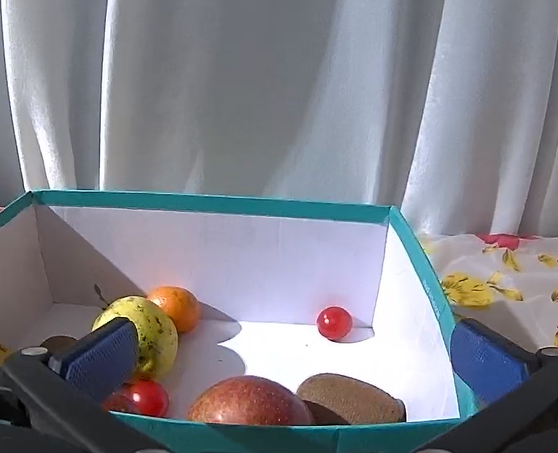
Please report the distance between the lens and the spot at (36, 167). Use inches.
19 in.
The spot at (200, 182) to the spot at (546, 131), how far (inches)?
16 in.
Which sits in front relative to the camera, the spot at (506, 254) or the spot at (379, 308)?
The spot at (379, 308).
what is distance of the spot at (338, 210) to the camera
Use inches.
13 in.
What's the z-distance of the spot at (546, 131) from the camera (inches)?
19 in.
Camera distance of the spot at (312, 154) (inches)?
20 in.
